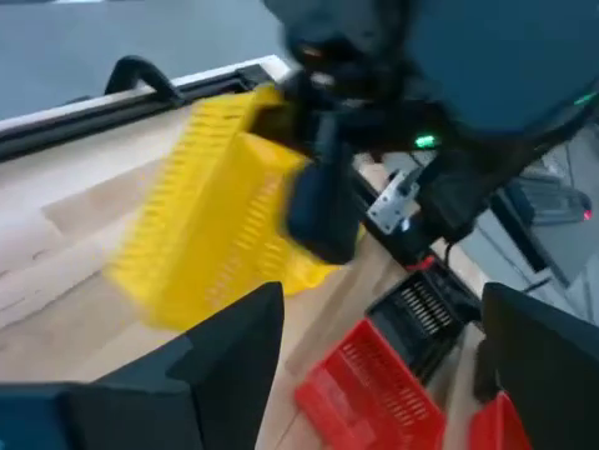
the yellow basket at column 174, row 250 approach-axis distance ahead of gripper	0.11 meters
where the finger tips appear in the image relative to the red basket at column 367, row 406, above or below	above
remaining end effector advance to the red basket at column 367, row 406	0.27 meters
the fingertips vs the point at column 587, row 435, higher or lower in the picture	higher
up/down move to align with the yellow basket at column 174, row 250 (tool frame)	down by 0.03 meters
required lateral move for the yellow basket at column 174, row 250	left
